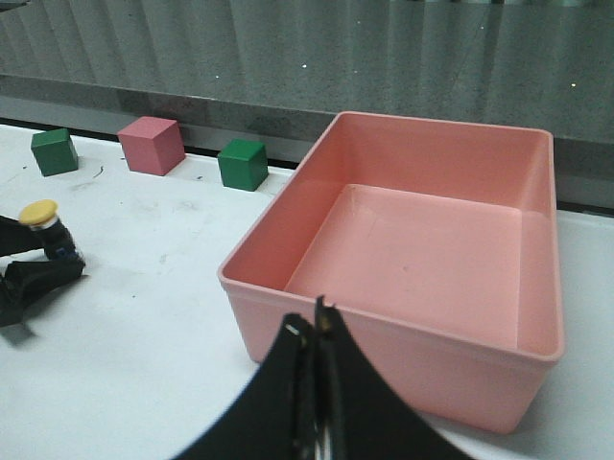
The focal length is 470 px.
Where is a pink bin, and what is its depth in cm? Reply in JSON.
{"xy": [416, 220], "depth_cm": 55.9}
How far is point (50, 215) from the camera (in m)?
0.485
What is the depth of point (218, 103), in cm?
65.7
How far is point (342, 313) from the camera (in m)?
0.326
